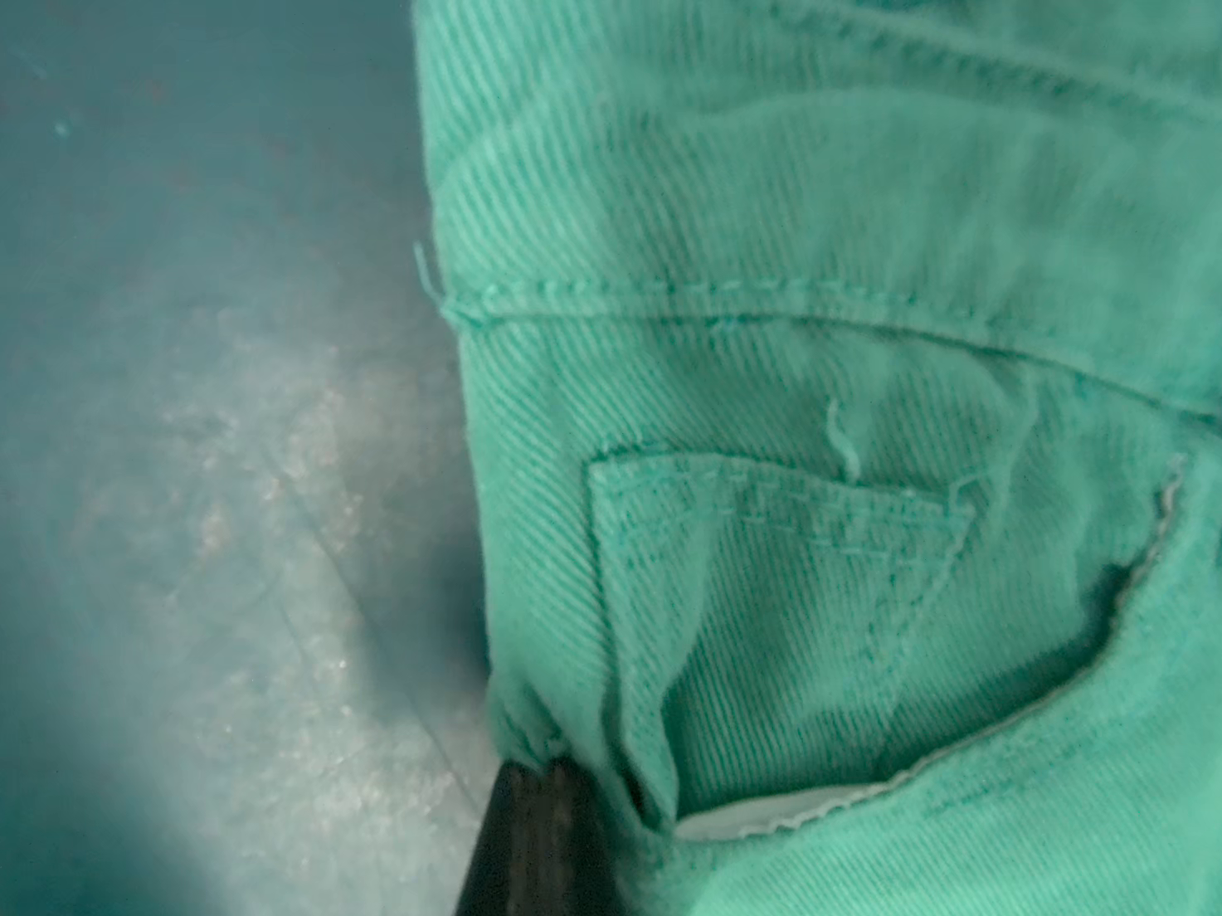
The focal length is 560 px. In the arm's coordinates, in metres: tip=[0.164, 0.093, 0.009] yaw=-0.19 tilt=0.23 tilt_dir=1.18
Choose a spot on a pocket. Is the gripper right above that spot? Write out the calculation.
Pocket: at (775, 575)
Spot straight below the gripper: (546, 802)
Offset right in the image ≈ 0.034 m
Offset up in the image ≈ 0.041 m
Image right, in the arm's axes = (cos(yaw), sin(yaw)) = (cos(-0.19), sin(-0.19)) = (0.982, -0.189)
Image up, in the arm's axes = (-sin(yaw), cos(yaw)) = (0.189, 0.982)
Move = offset right × image right + offset up × image up = 0.034 × (0.982, -0.189) + 0.041 × (0.189, 0.982) = (0.041, 0.034) m
New position = tip + move = (0.164, 0.093) + (0.041, 0.034) = (0.205, 0.127) m
Distance to move = √(0.041² + 0.034²) = 0.053 m
Lined up (within 0.02 m)? 0.053 ≥ 0.02, so no
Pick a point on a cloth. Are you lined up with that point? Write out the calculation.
Cloth: at (896, 302)
Spot straight below the gripper: (546, 802)
Offset right in the image ≈ 0.047 m
Offset up in the image ≈ 0.076 m
Image right, in the arm's axes = (cos(yaw), sin(yaw)) = (cos(-0.19), sin(-0.19)) = (0.982, -0.189)
Image up, in the arm's axes = (-sin(yaw), cos(yaw)) = (0.189, 0.982)
Move = offset right × image right + offset up × image up = 0.047 × (0.982, -0.189) + 0.076 × (0.189, 0.982) = (0.061, 0.066) m
New position = tip + move = (0.164, 0.093) + (0.061, 0.066) = (0.225, 0.159) m
Distance to move = √(0.061² + 0.066²) = 0.090 m
Lined up (within 0.02 m)? 0.090 ≥ 0.02, so no
